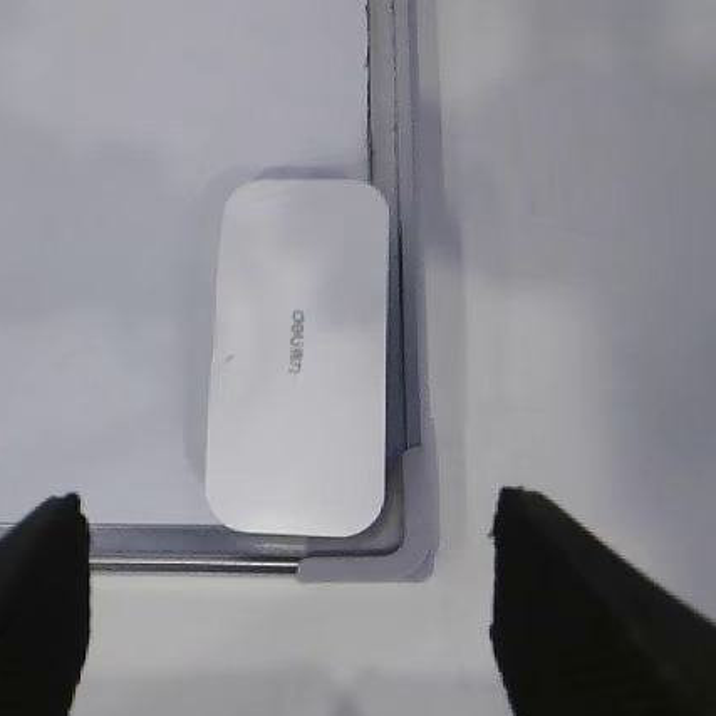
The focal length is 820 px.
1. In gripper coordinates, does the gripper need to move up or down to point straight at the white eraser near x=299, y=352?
Down
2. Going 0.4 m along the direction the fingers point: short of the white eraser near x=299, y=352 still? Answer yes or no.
No
